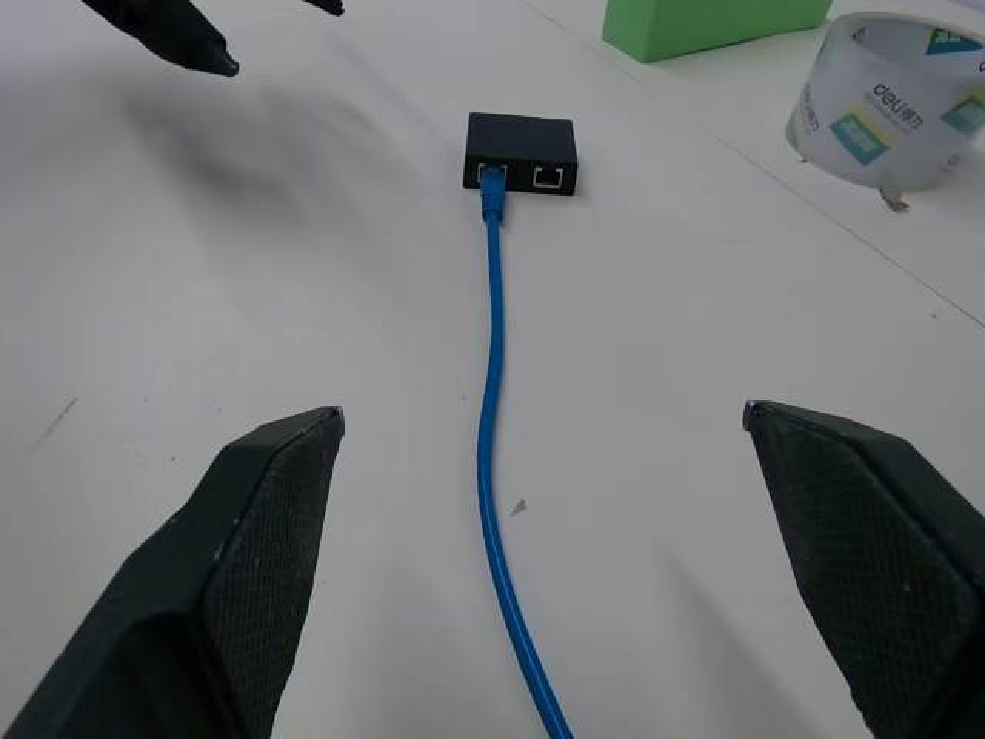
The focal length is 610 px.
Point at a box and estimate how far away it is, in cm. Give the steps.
Pixel: (520, 153)
Edges: (464, 150), (576, 158)
Size in the image = sqrt((576 - 464)**2 + (158 - 150)**2) = 112 px
Physical size ~ 5.5 cm
Depth = focal length * physical size / size in the image = 610 * 5.5 / 112 = 30.0 cm
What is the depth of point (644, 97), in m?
0.391
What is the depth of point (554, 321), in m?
0.243
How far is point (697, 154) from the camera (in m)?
0.344
